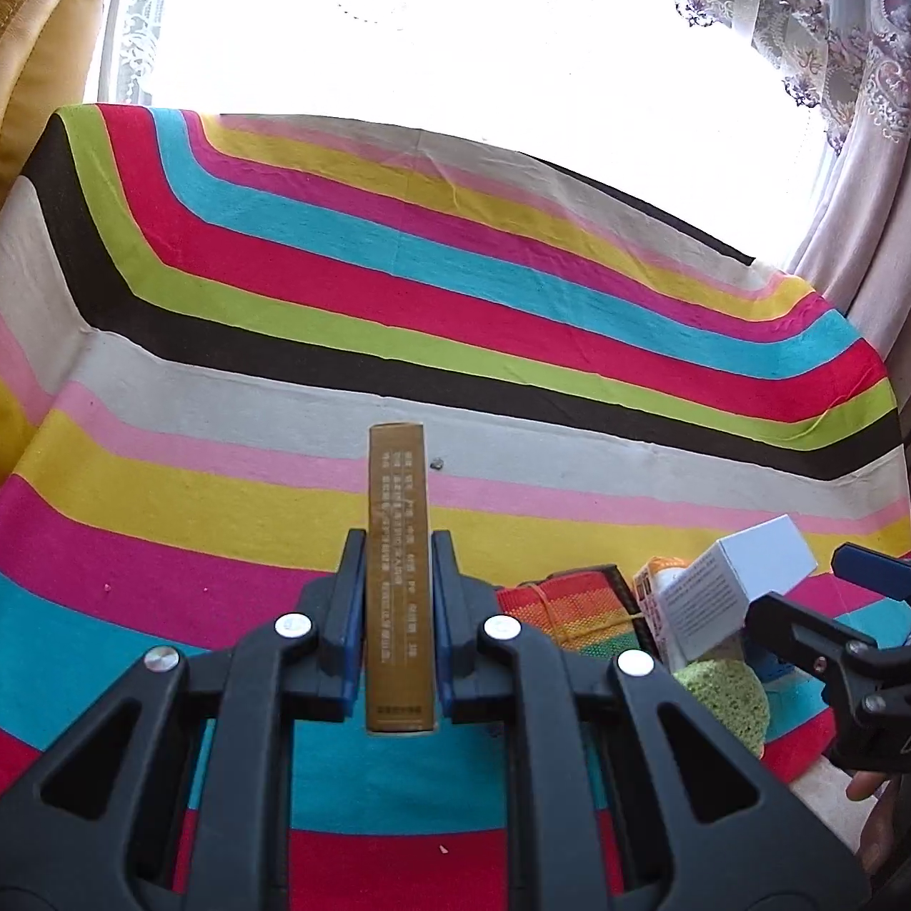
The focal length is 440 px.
How much is the distance from the long thin gold box located at (399, 526) to the striped cloth located at (252, 354)? Roughly is fine. Answer: ~0.21 m
I'm wondering whether the long thin gold box located at (399, 526) is less wide than 0.03 m. (Y/N) Answer: Y
